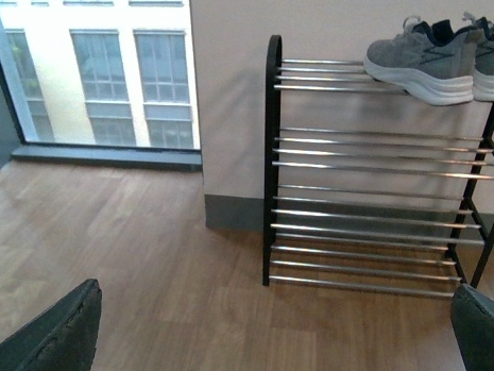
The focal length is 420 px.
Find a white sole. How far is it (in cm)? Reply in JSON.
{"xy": [437, 93], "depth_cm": 62.3}
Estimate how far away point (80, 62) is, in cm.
149.8
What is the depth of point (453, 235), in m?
1.056
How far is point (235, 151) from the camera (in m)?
1.028
